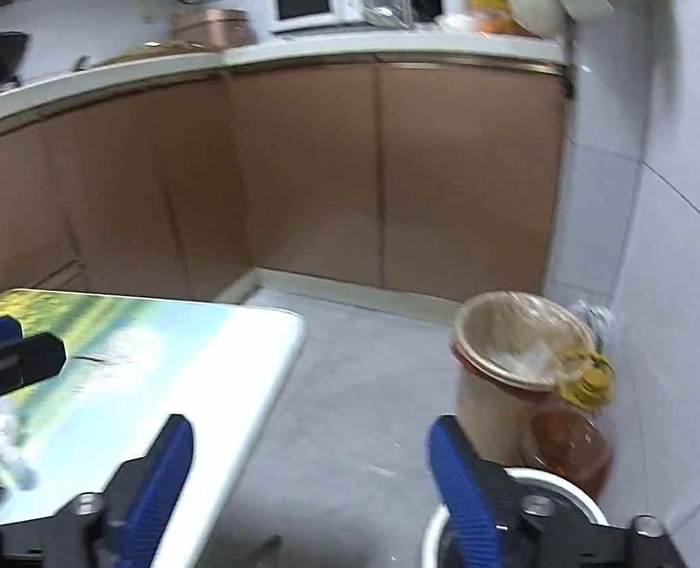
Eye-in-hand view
The spot at (288, 64) sits 984 mm from the camera.
The oil jug at (576, 442) sits 546 mm from the camera.
The grey tiled floor at (351, 368) sits 1057 mm from the camera.
The beige lined bucket at (488, 395) sits 674 mm from the camera.
